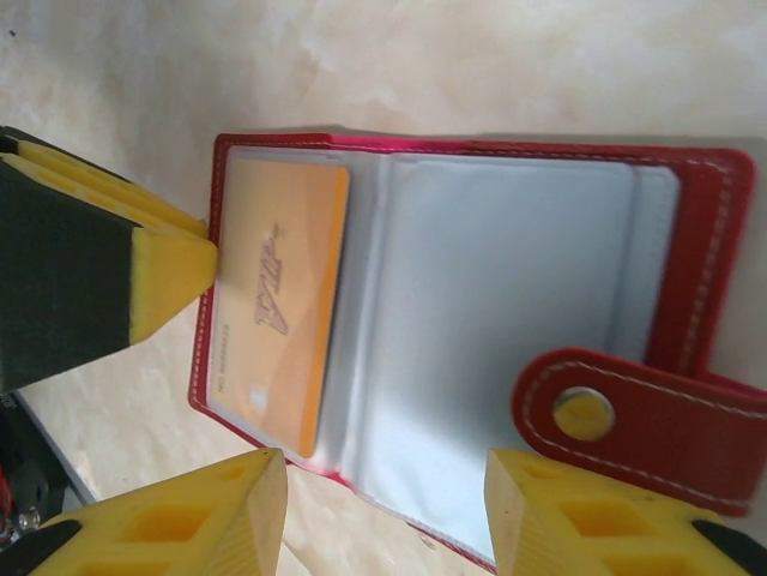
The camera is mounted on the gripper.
### From the tips of the fingers, how far forward along the approach axis is the card holder @ (x=621, y=261)? Reply in plain English.
0.017 m or so.

### how much to move the arm left or right and up or down so it lines up with the orange-yellow credit card @ (x=283, y=216)
Reply in plain English.
Move 0.031 m left and 0.031 m up.

### Sideways move to line up with the card holder @ (x=621, y=261), please. Reply in plain English.
0.046 m right to line up with the card holder @ (x=621, y=261).

### Is the orange-yellow credit card @ (x=283, y=216) still farther away than 0.03 m along the line the tool tip is pointing?
Yes.

